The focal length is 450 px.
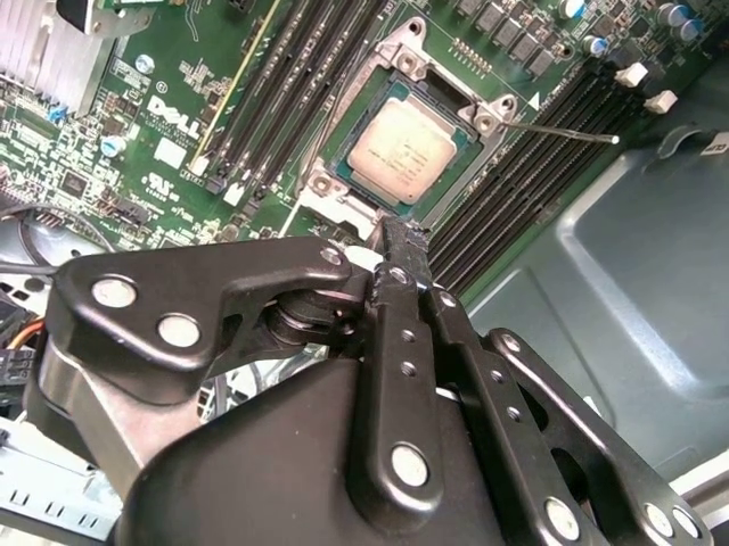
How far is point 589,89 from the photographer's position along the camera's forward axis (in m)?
0.208

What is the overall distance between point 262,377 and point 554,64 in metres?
0.263

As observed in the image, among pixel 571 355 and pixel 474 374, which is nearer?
pixel 474 374

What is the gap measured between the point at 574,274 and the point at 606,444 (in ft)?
0.429

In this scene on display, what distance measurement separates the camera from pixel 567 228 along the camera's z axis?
0.781 feet

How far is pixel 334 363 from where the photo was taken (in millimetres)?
86

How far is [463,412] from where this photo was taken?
0.090 meters

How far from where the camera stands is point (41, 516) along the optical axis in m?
0.258

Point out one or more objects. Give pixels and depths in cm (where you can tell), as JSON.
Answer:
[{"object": "thin locking lever", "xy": [558, 131]}, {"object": "cpu", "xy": [404, 146], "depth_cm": 21.6}]

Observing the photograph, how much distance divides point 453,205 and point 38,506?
0.945ft

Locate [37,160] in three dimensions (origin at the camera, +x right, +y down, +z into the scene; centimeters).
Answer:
(-16.9, -5.7, 23.1)

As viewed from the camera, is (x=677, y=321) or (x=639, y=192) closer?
(x=677, y=321)

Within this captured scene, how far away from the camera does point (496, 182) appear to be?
22.9cm

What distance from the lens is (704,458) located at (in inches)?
5.03

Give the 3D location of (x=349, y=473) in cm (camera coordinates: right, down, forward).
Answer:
(-0.2, 2.9, 6.4)

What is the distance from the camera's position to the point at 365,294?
0.118 m

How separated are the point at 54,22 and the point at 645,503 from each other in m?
0.259

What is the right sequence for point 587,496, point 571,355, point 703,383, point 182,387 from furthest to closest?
point 571,355, point 703,383, point 587,496, point 182,387
